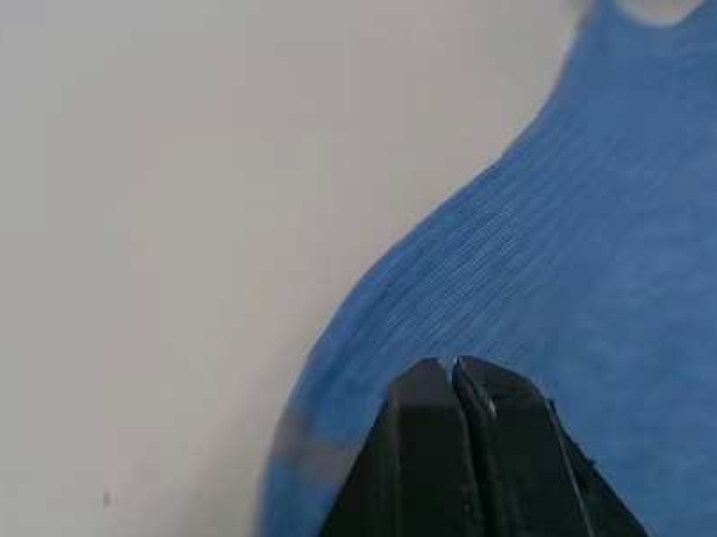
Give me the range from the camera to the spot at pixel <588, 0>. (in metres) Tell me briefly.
The camera is 0.227 metres from the spot at pixel <588, 0>.
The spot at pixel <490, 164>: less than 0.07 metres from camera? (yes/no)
No
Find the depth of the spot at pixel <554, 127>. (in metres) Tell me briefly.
It's about 0.171 metres away.
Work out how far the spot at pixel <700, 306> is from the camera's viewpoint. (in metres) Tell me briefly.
The camera is 0.134 metres from the spot at pixel <700, 306>.
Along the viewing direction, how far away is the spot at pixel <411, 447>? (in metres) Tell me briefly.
Its depth is about 0.068 metres.
